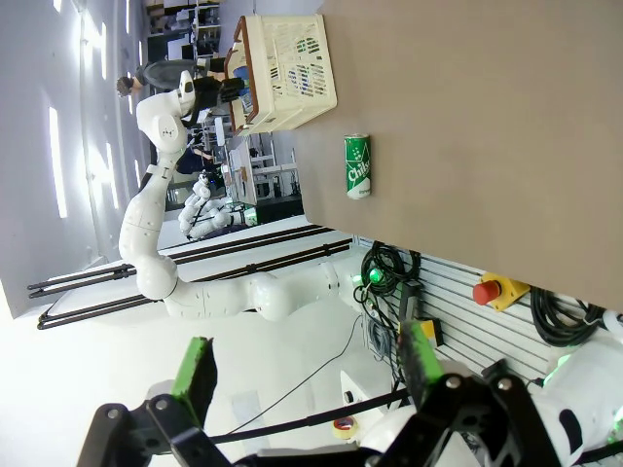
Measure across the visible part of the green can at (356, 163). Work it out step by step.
True span ≈ 13.6 cm
Endpoints: (356, 134), (358, 198)
Span in the image = √((358 − 356)² + (198 − 134)²) = 64 px
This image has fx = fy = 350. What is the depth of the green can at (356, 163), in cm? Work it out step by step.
Depth = focal length × true span / span in the image = 350 × 13.6 / 64 = 74.4 cm
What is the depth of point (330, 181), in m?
0.951
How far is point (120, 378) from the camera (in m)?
1.621
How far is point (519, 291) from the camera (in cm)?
51.1
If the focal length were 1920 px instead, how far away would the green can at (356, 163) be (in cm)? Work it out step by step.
Depth = focal length × true span / span in the image = 1920 × 13.6 / 64 = 408.0 cm
